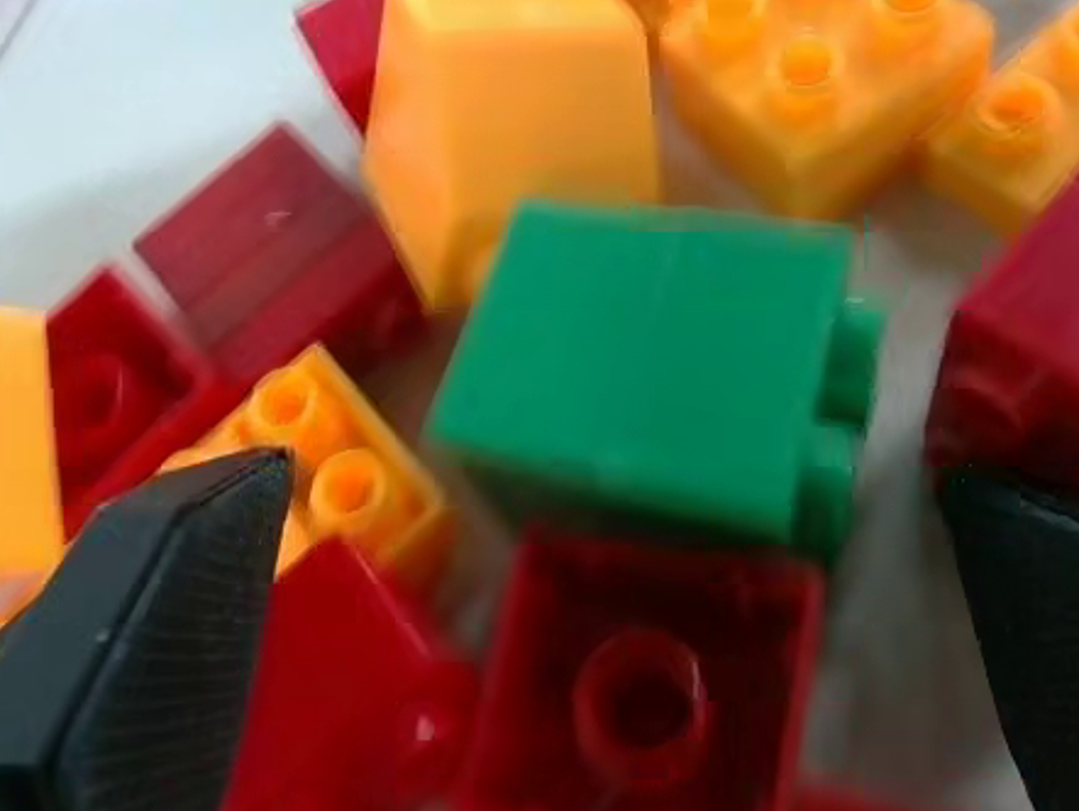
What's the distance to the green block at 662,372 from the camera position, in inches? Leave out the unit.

3.6

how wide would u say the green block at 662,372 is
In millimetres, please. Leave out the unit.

42

